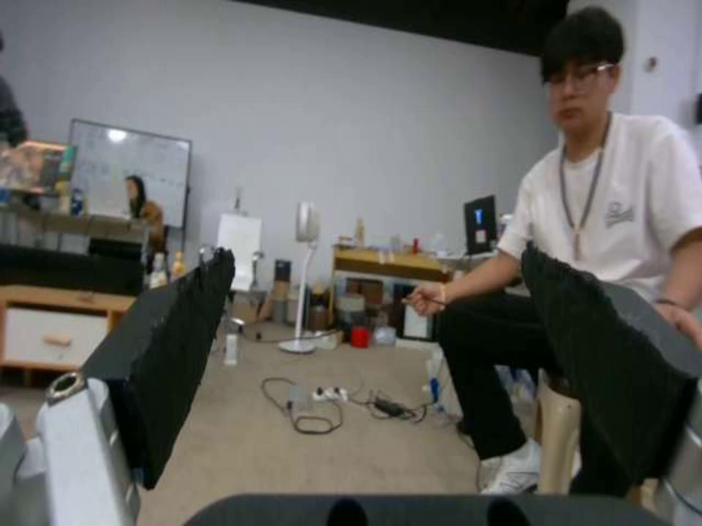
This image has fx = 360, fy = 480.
farther one between pixel <143, 113> and pixel <580, 215>: pixel <143, 113>
farther one between pixel <295, 386> and pixel <28, 85>: pixel <28, 85>
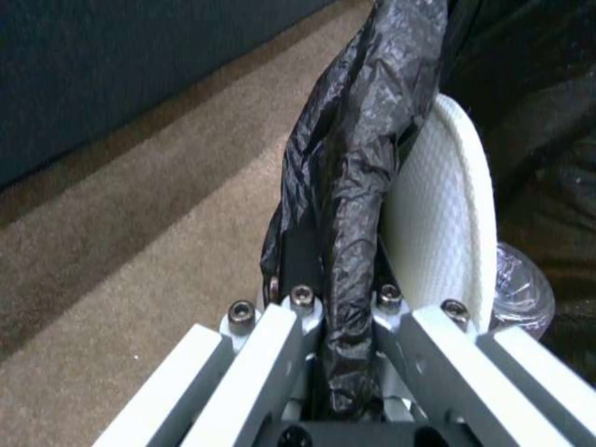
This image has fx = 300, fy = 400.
farther one between pixel <295, 58> and pixel <230, 197>: pixel <295, 58>
